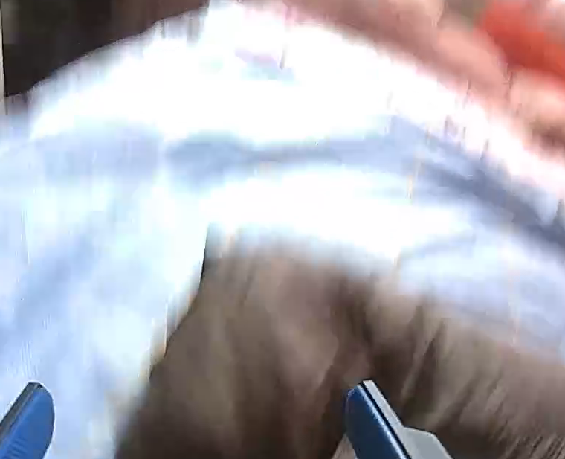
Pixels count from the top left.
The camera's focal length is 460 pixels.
- camera-to-point at [279, 171] distance: 50.8 cm
- the point at [342, 58] depth estimate: 91.9 cm
- farther item, the large brown puffer coat at [504, 416] vs the point at [433, 27]: the point at [433, 27]
- viewer distance to the red pillow at [542, 47]: 117.5 cm
- range the point at [230, 123] to the red pillow at [542, 47]: 116.8 cm
- camera range to the point at [433, 26]: 110.1 cm
